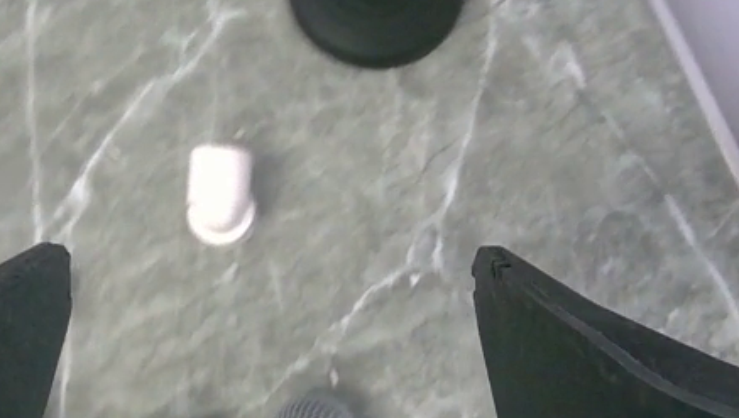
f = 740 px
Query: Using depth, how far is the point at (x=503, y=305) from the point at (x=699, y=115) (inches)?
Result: My estimate is 14.9in.
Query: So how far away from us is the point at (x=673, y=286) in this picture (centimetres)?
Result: Approximately 44.3cm.
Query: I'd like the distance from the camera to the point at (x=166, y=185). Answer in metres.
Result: The point at (x=166, y=185) sits about 0.433m away.
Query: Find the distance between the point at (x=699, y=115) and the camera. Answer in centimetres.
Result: Somewhere near 46.0cm.
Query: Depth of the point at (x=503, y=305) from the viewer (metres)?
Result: Somewhere near 0.132m.
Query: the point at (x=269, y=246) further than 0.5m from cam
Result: no
